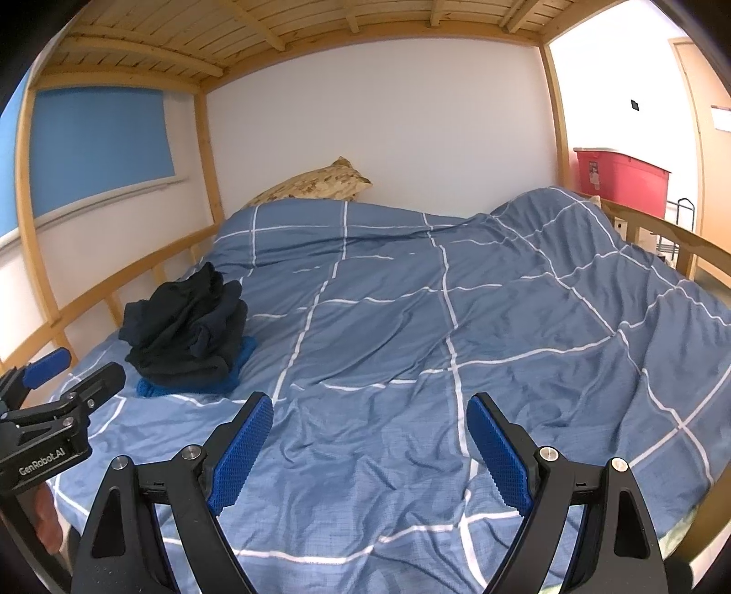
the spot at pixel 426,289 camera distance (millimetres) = 664
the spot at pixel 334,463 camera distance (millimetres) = 304
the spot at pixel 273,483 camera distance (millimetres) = 275
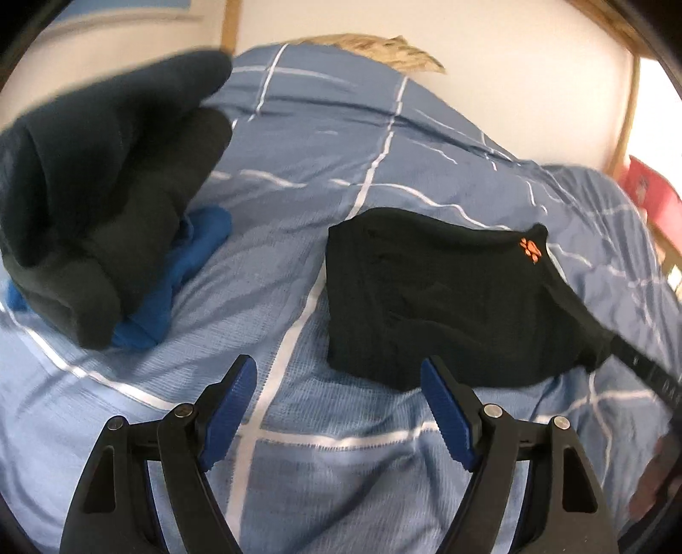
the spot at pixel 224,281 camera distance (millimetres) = 188
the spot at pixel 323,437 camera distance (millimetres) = 123
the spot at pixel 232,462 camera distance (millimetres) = 102
